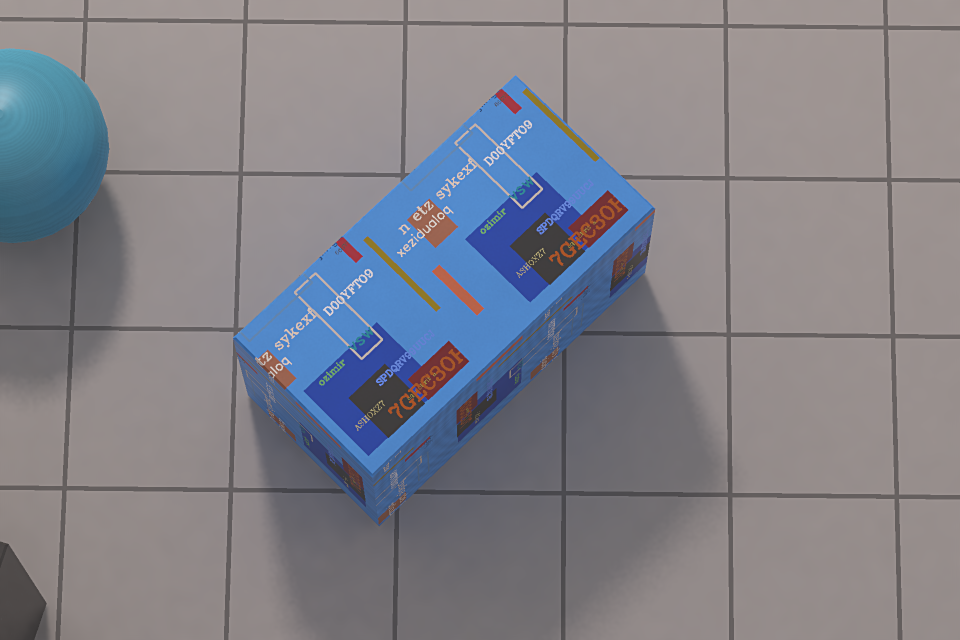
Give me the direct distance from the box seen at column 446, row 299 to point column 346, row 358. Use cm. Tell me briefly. Close to 3.8 cm.
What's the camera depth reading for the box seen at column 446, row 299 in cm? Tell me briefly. Somewhere near 110.9 cm.
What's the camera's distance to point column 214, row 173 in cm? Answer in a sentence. It's about 120.0 cm away.
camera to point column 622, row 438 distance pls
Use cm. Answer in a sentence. It's roughly 117.4 cm from the lens.
